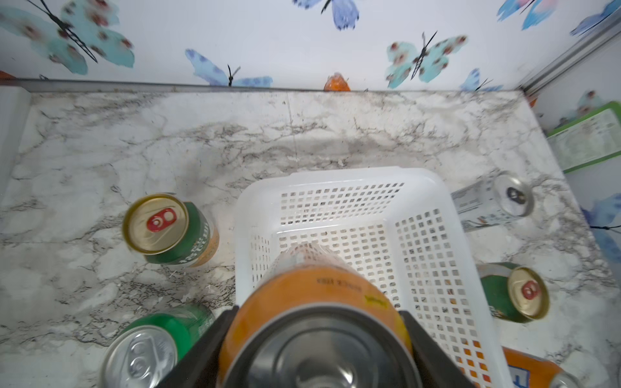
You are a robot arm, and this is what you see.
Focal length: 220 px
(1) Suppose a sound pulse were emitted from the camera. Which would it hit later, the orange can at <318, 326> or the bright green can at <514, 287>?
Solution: the bright green can
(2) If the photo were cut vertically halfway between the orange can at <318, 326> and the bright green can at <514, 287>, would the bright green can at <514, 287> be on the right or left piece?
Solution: right
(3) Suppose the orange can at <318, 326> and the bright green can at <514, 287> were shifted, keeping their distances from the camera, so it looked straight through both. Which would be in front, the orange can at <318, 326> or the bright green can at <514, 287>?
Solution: the orange can
